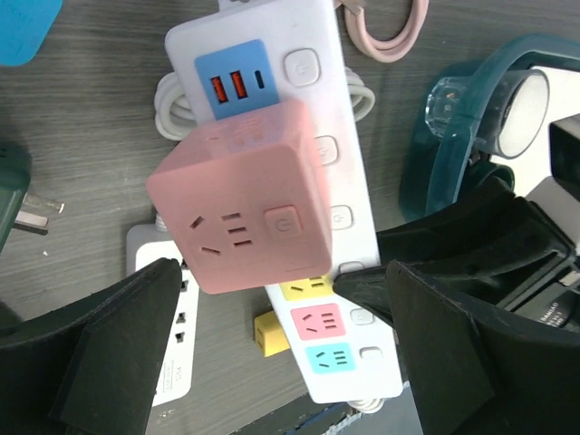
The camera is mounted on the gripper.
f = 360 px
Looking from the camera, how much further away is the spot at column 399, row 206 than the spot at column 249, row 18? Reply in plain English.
The spot at column 399, row 206 is more remote from the camera than the spot at column 249, row 18 by 0.29 m.

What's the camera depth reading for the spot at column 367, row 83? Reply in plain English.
The distance from the camera to the spot at column 367, row 83 is 0.34 m.

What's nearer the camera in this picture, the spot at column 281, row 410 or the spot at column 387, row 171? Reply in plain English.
Of the spot at column 281, row 410 and the spot at column 387, row 171, the lower depth value goes to the spot at column 387, row 171.

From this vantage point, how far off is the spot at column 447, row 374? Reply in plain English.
The spot at column 447, row 374 is at a depth of 0.09 m.

